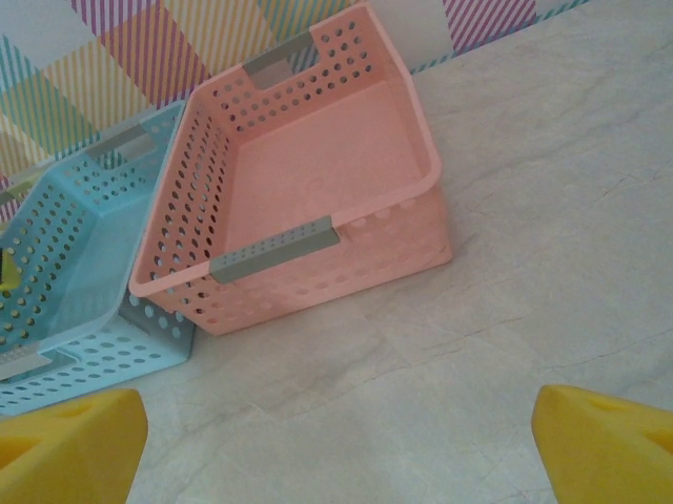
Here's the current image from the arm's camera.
What's the distance to the pink basket seen at (315, 158) from the camera position? Answer: ~414 mm
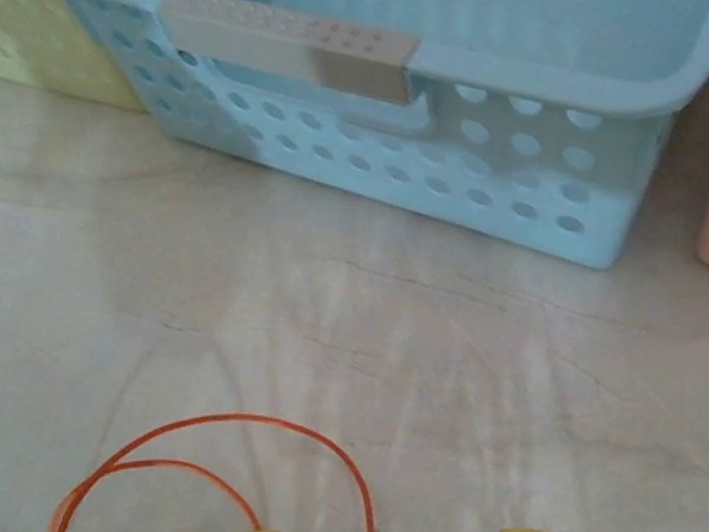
What's the distance to point (402, 446) from the camera position? Answer: ~194 mm
